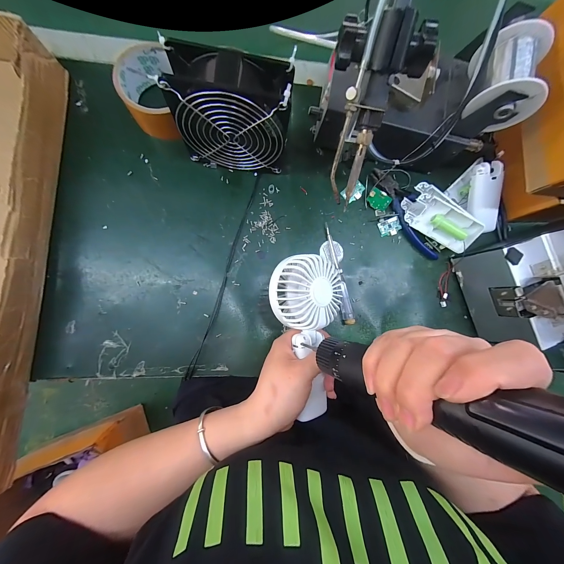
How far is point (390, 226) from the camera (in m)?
0.334
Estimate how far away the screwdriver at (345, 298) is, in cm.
32.3
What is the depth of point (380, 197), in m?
0.330
